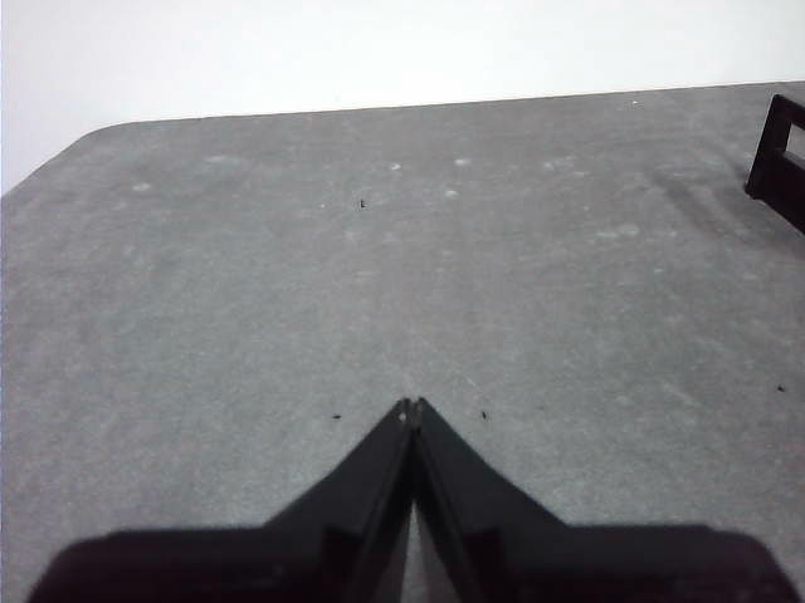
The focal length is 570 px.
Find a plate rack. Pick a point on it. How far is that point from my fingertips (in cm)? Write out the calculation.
Where the fingertips would meet: at (411, 417), depth ≈ 13.3 cm
Plate rack: at (777, 163), depth ≈ 42.6 cm
Forward = object depth - fingertip depth = 42.6 - 13.3 = 29.3 cm
Right of the fingertips ≈ 27.2 cm
Down from the fingertips ≈ -13.0 cm
Straight-line distance = sqrt(forward^2 + right^2 + down^2) = sqrt(29.3^2 + 27.2^2 + (-13.0)^2) = 42.0 cm
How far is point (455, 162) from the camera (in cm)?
55.0
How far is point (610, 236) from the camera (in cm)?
41.6
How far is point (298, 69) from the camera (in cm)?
68.4
